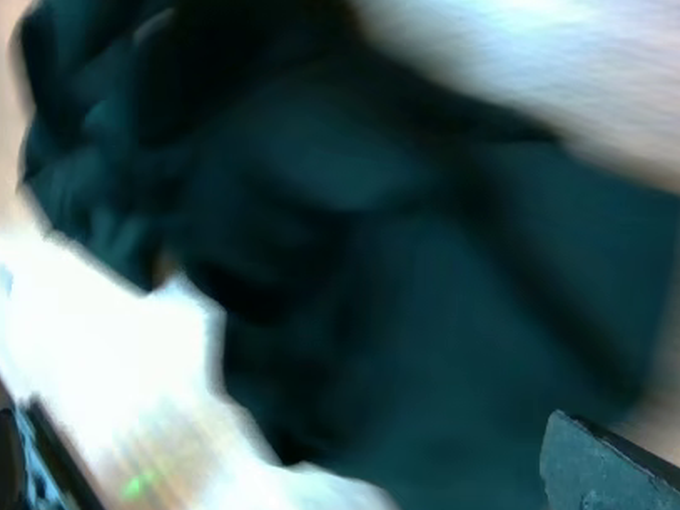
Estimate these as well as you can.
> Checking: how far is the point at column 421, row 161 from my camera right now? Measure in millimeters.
The camera is 163 millimeters from the point at column 421, row 161.
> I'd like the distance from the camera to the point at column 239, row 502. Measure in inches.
It's about 12.9 inches away.
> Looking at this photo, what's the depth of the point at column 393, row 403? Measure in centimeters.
It's about 19.3 centimeters away.
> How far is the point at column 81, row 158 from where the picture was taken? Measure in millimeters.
Estimated at 268 millimeters.
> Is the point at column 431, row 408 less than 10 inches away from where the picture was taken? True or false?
True
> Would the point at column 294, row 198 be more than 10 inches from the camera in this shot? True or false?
False
